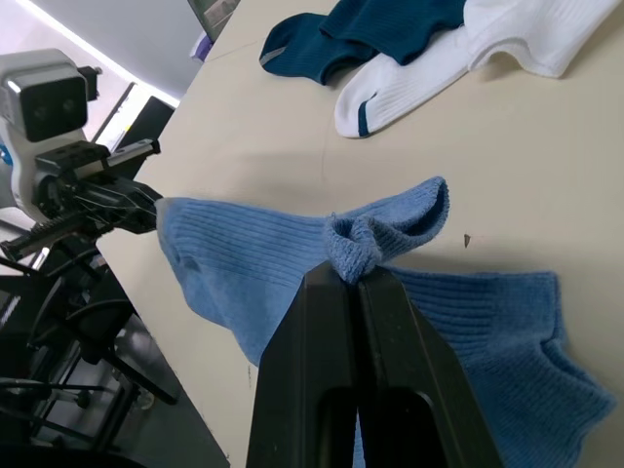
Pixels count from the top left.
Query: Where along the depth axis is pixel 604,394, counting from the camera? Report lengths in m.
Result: Around 0.109 m
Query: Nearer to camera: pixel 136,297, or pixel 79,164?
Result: Pixel 79,164
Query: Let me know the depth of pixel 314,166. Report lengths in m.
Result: Around 0.298 m
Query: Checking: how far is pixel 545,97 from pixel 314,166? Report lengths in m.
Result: Around 0.160 m
